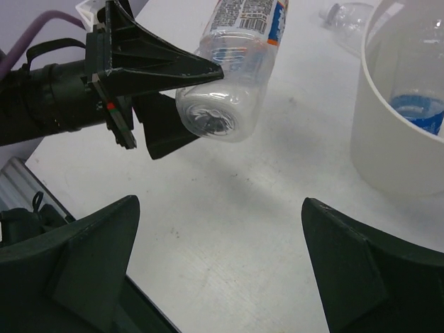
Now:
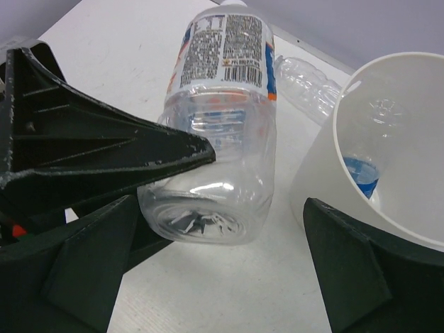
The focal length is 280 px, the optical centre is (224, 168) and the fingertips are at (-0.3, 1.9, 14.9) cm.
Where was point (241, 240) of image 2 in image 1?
[237, 136]
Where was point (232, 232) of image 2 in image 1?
[231, 129]
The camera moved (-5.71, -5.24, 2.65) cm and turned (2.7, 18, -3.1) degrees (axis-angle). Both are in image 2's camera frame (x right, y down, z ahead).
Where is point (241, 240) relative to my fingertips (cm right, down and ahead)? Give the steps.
Same point in image 1: (237, 136)
Lens distortion: small
With the camera's turn undone = (237, 136) rotated by (-2.7, -18, 3.1) degrees = (149, 147)
Disparity in y = 147 − 240 = -93 px
Pixels from centre = 147 − 168 = -21 px
Depth = (focal length × move down − pixels from centre × move ahead) ÷ disparity = (280 × (-5.24) − (-21) × 2.65) ÷ (-93) = (-1467.2 − (-55.65)) ÷ (-93) = -1411.55 ÷ (-93) = 15.2 cm
Right of the camera = (x − centre x) × depth ÷ focal length = (241 − 224) × 15.2 ÷ 280 = 0.9 cm
Down from the camera = (y − centre y) × depth ÷ focal length = (240 − 168) × 15.2 ÷ 280 = 3.9 cm
From the fingertips = (right, down, depth) − fingertips = (0.9, 3.9, 15.2) − (-0.3, 1.9, 14.9) = (1.2, 2.0, 0.3) cm
If I closed now, would that point be between the fingertips? maybe
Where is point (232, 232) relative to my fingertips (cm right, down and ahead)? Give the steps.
Same point in image 1: (231, 129)
Lens distortion: small
With the camera's turn undone = (231, 129) rotated by (-2.7, -18, 3.1) degrees = (143, 139)
Disparity in y = 139 − 232 = -93 px
Pixels from centre = 139 − 168 = -29 px
Depth = (focal length × move down − pixels from centre × move ahead) ÷ disparity = (280 × (-5.24) − (-29) × 2.65) ÷ (-93) = (-1467.2 − (-76.85)) ÷ (-93) = -1390.35 ÷ (-93) = 14.9 cm
Right of the camera = (x − centre x) × depth ÷ focal length = (232 − 224) × 14.9 ÷ 280 = 0.4 cm
Down from the camera = (y − centre y) × depth ÷ focal length = (232 − 168) × 14.9 ÷ 280 = 3.4 cm
From the fingertips = (right, down, depth) − fingertips = (0.4, 3.4, 14.9) − (-0.3, 1.9, 14.9) = (0.7, 1.5, 0.0) cm
If I closed now, would that point be between the fingertips? yes
